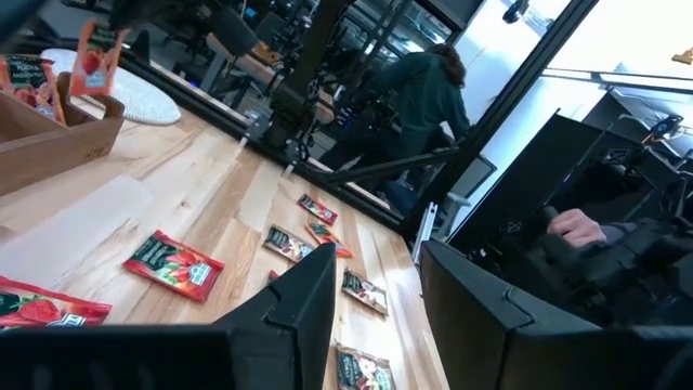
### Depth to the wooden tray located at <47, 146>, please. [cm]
30.2

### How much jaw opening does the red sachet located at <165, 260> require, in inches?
2.9

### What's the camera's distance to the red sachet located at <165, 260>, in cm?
32.5

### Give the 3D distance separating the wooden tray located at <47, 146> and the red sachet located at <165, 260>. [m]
0.139

